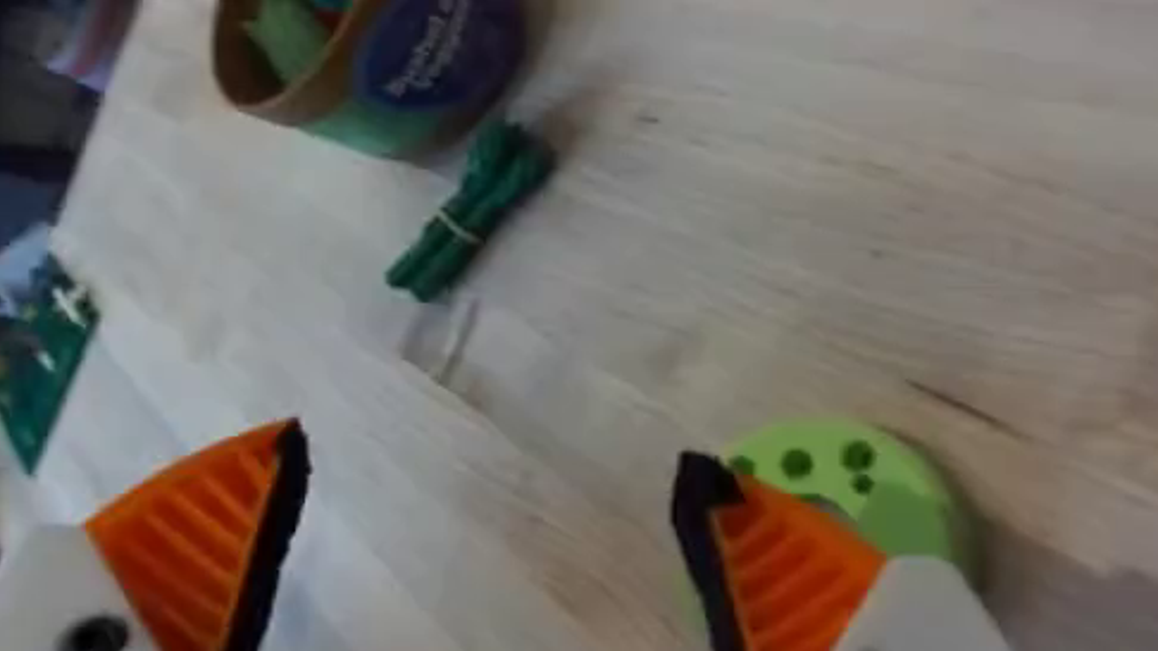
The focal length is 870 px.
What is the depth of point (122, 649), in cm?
13.3
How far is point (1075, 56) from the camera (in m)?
0.26
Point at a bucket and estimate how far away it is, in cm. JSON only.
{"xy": [422, 58], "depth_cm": 39.0}
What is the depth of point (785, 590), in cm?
17.6
